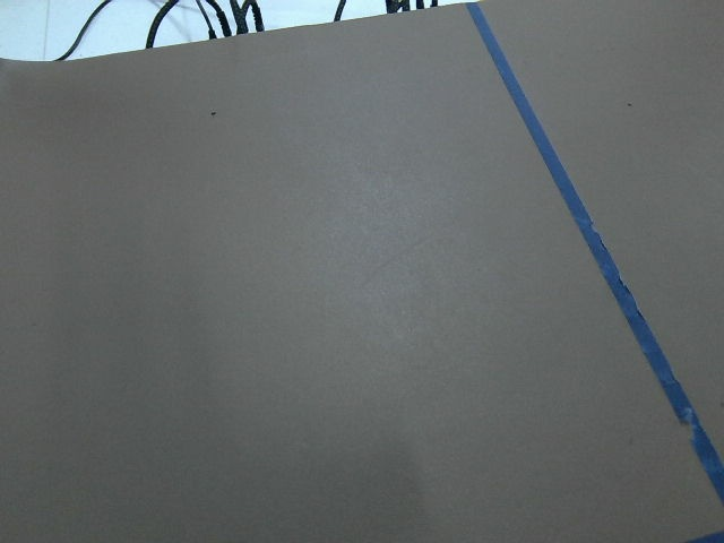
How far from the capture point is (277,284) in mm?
301

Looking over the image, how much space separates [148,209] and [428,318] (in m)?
0.18

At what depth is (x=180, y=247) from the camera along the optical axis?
1.024ft

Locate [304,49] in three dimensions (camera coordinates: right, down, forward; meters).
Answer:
(-0.045, -0.168, 0.399)

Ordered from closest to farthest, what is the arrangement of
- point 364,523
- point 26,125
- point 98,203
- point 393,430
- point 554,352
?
1. point 364,523
2. point 393,430
3. point 554,352
4. point 98,203
5. point 26,125

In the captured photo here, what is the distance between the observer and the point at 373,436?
26.0 cm

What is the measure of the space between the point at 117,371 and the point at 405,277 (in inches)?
6.46

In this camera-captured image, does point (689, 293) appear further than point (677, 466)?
Yes

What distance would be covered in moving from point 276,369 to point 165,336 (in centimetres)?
6.4

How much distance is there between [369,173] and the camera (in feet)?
1.12

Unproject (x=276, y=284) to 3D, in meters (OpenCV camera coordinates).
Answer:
(-0.050, 0.009, 0.301)

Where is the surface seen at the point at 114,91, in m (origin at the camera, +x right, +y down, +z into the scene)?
(-0.178, -0.128, 0.374)

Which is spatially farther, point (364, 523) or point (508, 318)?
point (508, 318)

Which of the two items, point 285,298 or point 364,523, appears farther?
point 285,298

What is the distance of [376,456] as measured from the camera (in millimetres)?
256

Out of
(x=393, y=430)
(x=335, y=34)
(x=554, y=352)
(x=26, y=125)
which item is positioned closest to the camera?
(x=393, y=430)

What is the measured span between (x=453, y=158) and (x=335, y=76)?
0.366 feet

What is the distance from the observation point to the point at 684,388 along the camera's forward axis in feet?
0.90

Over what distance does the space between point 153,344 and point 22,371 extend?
0.07 metres

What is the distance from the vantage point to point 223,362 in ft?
0.91

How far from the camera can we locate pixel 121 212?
0.32 m

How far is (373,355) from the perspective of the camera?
281 mm

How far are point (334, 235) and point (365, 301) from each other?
4.8cm
